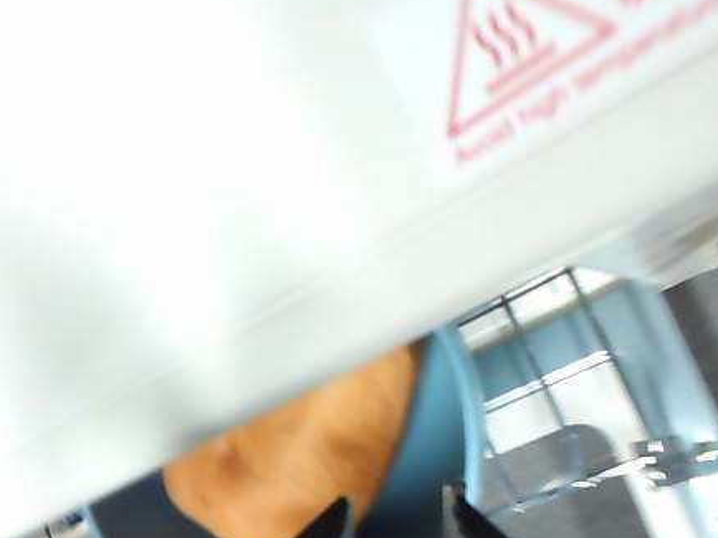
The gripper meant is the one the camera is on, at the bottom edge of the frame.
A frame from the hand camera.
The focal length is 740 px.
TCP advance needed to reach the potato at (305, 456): 41 millimeters
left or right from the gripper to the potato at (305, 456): left
